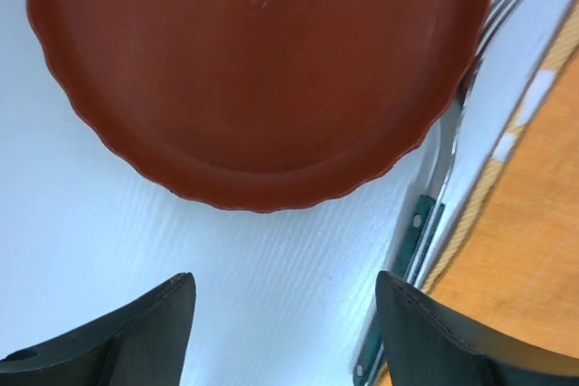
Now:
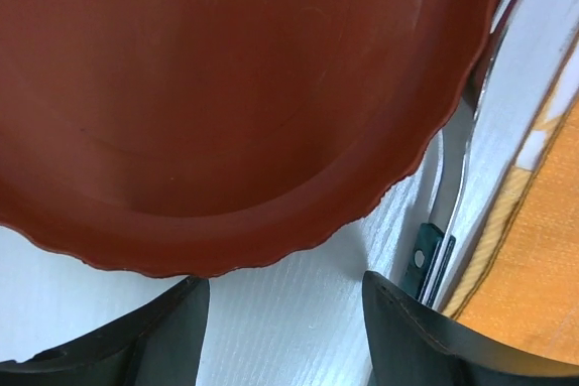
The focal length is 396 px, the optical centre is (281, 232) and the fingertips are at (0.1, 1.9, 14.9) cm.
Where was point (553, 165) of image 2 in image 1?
[519, 160]
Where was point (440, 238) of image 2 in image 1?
[433, 204]
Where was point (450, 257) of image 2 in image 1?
[439, 222]
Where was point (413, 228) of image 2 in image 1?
[413, 198]
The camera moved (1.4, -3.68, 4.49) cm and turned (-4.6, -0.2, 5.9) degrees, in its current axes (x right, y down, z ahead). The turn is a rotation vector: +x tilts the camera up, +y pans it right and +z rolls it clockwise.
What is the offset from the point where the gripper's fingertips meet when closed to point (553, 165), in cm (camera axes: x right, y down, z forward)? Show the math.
Match in image 1: (519, 160)
Lens distortion: small
Without the rotation = (519, 160) rotated by (4.6, 0.2, -5.9) degrees = (515, 102)
Shift in y = 102 - 165 = -63 px
Pixels from centre = 102 - 232 = -130 px
Depth = (focal length * move down - pixels from centre * move ahead) / shift = (396 * (-3.68) - (-130) * 4.49) / (-63) = (-1457.28 - (-583.7)) / (-63) = -873.58 / (-63) = 13.9 cm
Right of the camera ≈ 9.7 cm
Down from the camera ≈ -2.4 cm
From the fingertips = (right, down, depth) - fingertips = (9.7, -2.4, 13.9) - (0.1, 1.9, 14.9) = (9.6, -4.3, -1.0) cm
Between the fingers? no
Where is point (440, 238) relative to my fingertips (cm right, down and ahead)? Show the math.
Match in image 1: (433, 204)
Lens distortion: small
Without the rotation = (433, 204) rotated by (4.6, 0.2, -5.9) degrees = (431, 156)
Shift in y = 156 - 238 = -82 px
Pixels from centre = 156 - 232 = -76 px
Depth = (focal length * move down - pixels from centre * move ahead) / shift = (396 * (-3.68) - (-76) * 4.49) / (-82) = (-1457.28 - (-341.24)) / (-82) = -1116.04 / (-82) = 13.6 cm
Right of the camera = (x - centre x) * depth / focal length = (440 - 281) * 13.6 / 396 = 5.5 cm
Down from the camera = (y - centre y) * depth / focal length = (238 - 232) * 13.6 / 396 = 0.2 cm
From the fingertips = (right, down, depth) - fingertips = (5.5, 0.2, 13.6) - (0.1, 1.9, 14.9) = (5.4, -1.7, -1.3) cm
Between the fingers? no
